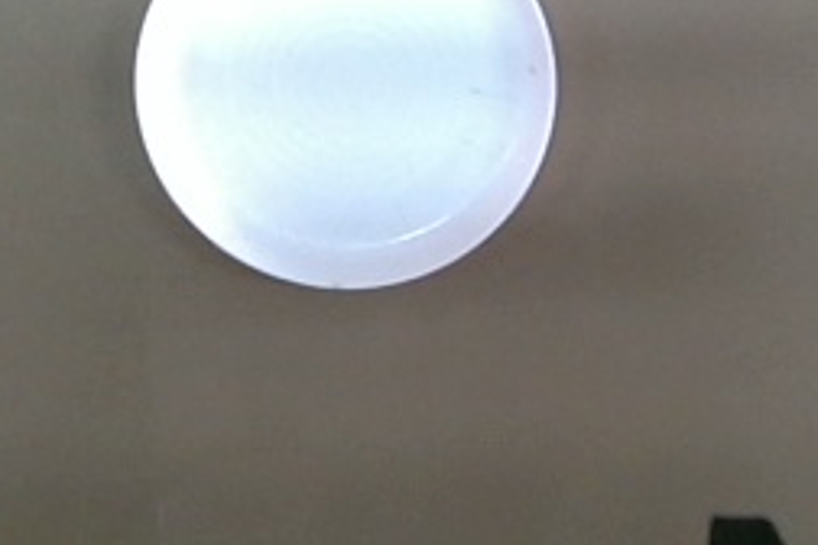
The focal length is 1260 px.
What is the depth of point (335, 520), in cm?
61.6
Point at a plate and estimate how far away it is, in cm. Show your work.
Position in the image: (345, 76)
Edge pixels: (134, 84), (553, 84)
Apparent size = 553 − 134 = 419 px
Physical size ≈ 18.5 cm
Distance = focal length × physical size / apparent size = 1260 × 18.5 / 419 = 55.6 cm
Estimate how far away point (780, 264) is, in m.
0.595
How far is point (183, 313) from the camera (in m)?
0.593
